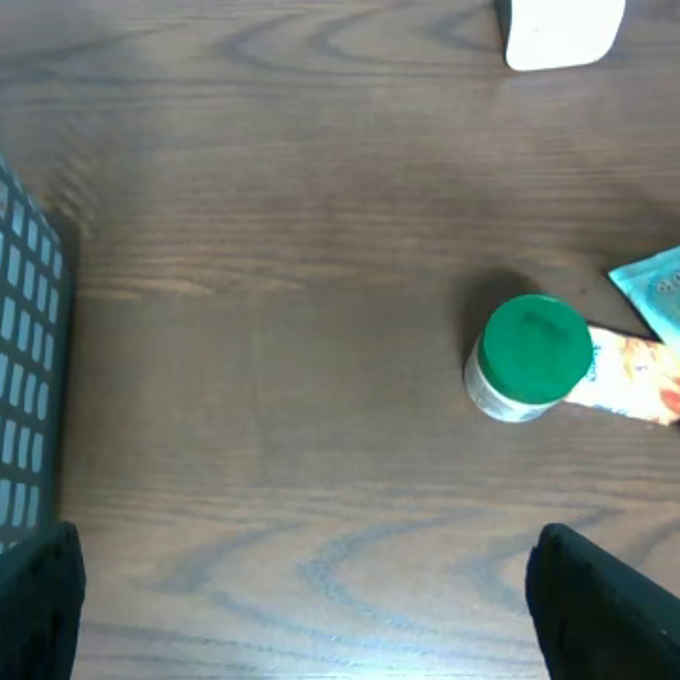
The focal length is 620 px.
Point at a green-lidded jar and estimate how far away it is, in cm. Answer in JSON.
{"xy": [533, 350], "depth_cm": 36.8}
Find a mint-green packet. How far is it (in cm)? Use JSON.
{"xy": [660, 282], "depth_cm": 45.5}
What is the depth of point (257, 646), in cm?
41.4
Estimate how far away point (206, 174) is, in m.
0.53
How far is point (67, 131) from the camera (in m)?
0.56
